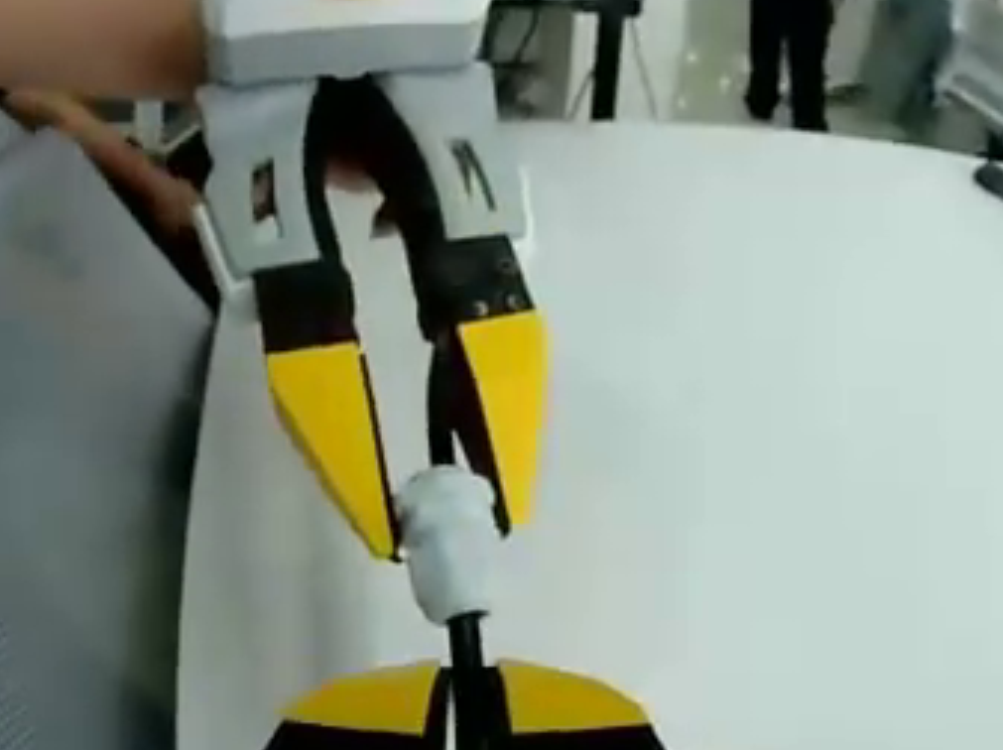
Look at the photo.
What would you say the width of the gland is, in inches?

Width-wise, the gland comes in at 0.8 inches.

